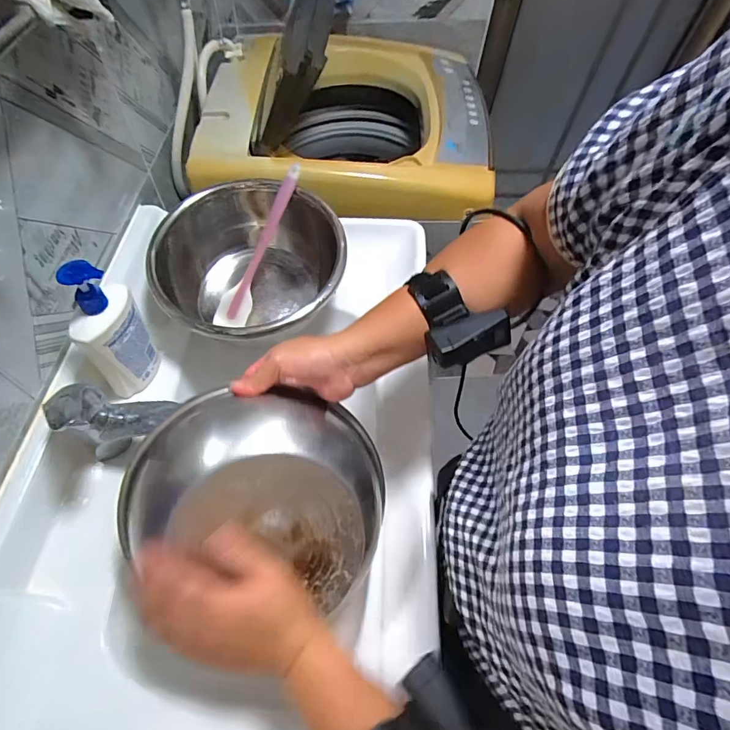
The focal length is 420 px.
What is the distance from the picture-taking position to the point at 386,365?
0.40 m

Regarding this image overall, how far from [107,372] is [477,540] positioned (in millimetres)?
473

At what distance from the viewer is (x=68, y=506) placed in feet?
1.55

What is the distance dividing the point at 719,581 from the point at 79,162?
2.305 ft

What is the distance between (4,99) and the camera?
41.4 centimetres

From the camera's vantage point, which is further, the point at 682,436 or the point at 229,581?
the point at 229,581

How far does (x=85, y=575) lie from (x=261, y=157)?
678 mm

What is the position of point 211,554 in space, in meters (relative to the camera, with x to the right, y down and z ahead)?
(-0.125, 0.153, 0.318)

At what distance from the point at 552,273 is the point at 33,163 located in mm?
564

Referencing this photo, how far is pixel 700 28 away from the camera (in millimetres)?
1216

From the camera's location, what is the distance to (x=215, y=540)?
0.32 m

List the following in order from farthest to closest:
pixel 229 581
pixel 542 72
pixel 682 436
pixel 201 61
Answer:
pixel 542 72, pixel 201 61, pixel 229 581, pixel 682 436

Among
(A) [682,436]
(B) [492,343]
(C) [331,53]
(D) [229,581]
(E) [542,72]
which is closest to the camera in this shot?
(A) [682,436]

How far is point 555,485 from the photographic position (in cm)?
22.2

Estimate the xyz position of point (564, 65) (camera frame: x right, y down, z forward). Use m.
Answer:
(0.527, -0.811, 1.259)

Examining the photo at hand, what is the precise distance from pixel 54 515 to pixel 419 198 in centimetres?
72.4

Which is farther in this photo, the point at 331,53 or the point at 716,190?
the point at 331,53

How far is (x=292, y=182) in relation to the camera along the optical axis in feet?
2.04

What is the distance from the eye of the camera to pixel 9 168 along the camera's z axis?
412 mm

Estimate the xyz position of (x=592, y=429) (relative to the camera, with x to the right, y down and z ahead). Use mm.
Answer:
(110, 33, 221)

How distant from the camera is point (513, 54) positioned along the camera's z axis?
120.5 cm

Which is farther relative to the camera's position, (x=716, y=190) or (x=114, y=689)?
(x=114, y=689)

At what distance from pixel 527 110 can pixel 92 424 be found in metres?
1.41
